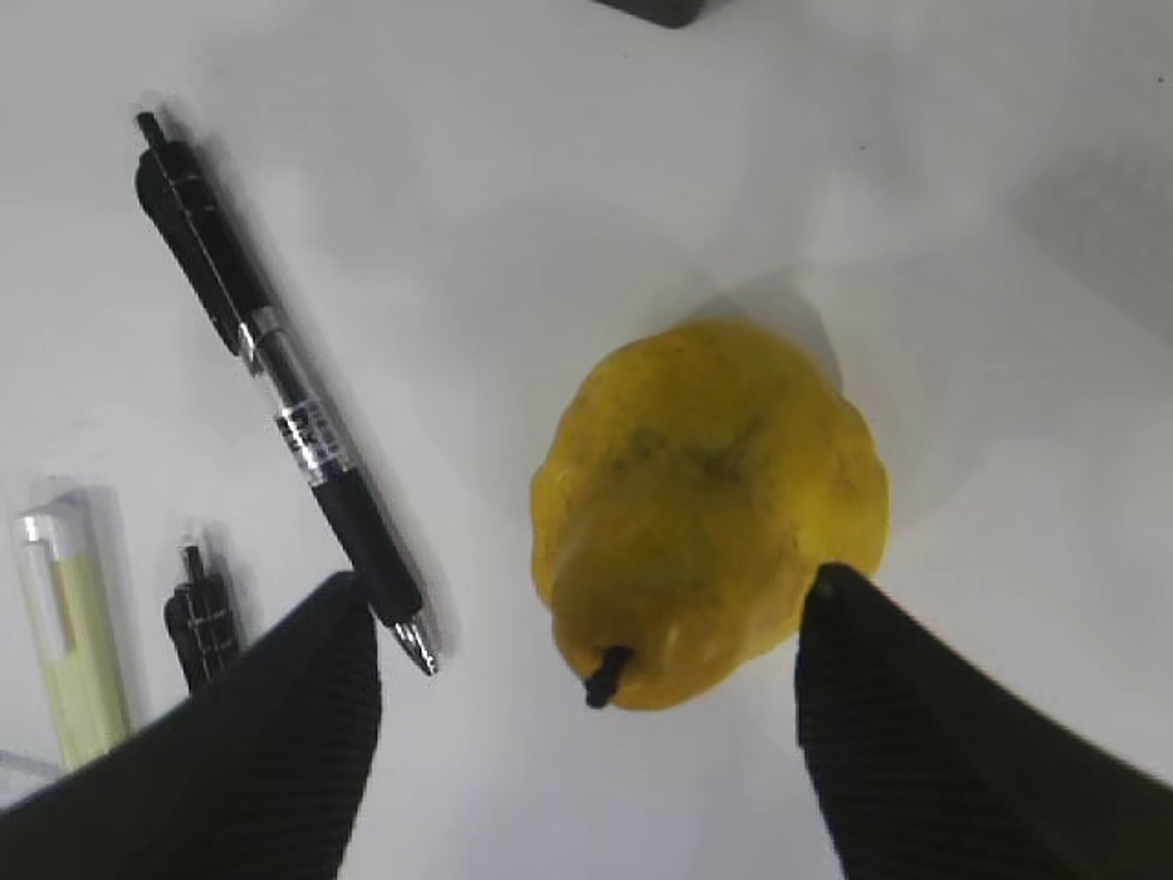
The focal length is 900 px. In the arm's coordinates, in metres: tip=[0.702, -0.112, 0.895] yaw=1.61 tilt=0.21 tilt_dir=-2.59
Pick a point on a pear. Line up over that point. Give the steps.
Pear: at (706, 503)
Where the gripper would land: (594, 525)
Offset right in the picture ≈ 0.018 m
Offset up in the picture ≈ 0.002 m
Picture right, in the arm's axes = (cos(yaw), sin(yaw)) = (cos(1.61), sin(1.61)) = (-0.039, 0.999)
Picture up, in the arm's axes = (-sin(yaw), cos(yaw)) = (-0.999, -0.039)
Move = offset right * picture right + offset up * picture up = 0.018 * (-0.039, 0.999) + 0.002 * (-0.999, -0.039) = (-0.003, 0.018) m
Goal = tip + move = (0.702, -0.112) + (-0.003, 0.018) = (0.699, -0.094) m
Distance to move = sqrt((-0.003)^2 + 0.018^2) = 0.018 m
Lined up before moving (within 0.02 m)? 0.018 < 0.02, so yes
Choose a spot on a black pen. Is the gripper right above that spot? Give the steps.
Black pen: at (275, 395)
Where the gripper would land: (594, 525)
Offset right in the picture ≈ -0.081 m
Offset up in the picture ≈ 0.004 m
Picture right, in the arm's axes = (cos(yaw), sin(yaw)) = (cos(1.61), sin(1.61)) = (-0.039, 0.999)
Picture up, in the arm's axes = (-sin(yaw), cos(yaw)) = (-0.999, -0.039)
Move = offset right * picture right + offset up * picture up = -0.081 * (-0.039, 0.999) + 0.004 * (-0.999, -0.039) = (-0.001, -0.081) m
Goal = tip + move = (0.702, -0.112) + (-0.001, -0.081) = (0.701, -0.193) m
Distance to move = sqrt((-0.001)^2 + (-0.081)^2) = 0.081 m
Lined up (within 0.02 m)? 0.081 >= 0.02, so no
